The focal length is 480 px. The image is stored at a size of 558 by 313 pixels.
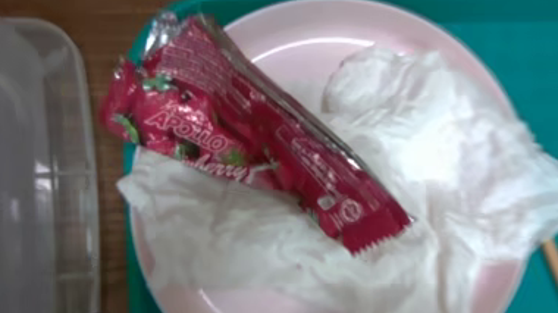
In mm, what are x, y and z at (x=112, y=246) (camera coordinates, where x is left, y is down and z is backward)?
(76, 42, -233)

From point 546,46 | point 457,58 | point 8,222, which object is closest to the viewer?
point 8,222

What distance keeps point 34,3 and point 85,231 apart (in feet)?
0.371

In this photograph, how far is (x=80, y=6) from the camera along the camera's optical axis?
24.9 centimetres

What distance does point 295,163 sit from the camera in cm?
19.1

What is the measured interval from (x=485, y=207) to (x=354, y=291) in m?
0.077

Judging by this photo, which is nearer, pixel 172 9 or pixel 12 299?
pixel 12 299

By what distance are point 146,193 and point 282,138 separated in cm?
6.2

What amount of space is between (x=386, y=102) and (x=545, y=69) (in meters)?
0.095

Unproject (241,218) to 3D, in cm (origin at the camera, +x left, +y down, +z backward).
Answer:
(1.5, 2.6, -20.2)

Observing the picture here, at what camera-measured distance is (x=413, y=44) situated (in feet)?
0.732

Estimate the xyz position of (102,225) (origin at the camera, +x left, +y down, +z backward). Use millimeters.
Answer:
(81, 32, -234)

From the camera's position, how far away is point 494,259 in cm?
21.8

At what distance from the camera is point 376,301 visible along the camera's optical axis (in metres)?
0.209

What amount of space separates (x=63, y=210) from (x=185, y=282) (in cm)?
6.8

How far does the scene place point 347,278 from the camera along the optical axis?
209 millimetres

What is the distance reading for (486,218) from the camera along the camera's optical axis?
0.224 metres

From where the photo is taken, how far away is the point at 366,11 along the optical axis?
0.734 feet

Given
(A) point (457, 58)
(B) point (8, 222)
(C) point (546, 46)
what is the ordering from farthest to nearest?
(C) point (546, 46) > (A) point (457, 58) > (B) point (8, 222)

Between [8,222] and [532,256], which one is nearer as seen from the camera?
[8,222]

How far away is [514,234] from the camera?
0.691 feet

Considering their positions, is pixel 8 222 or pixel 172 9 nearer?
pixel 8 222

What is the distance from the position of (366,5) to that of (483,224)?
0.120 meters
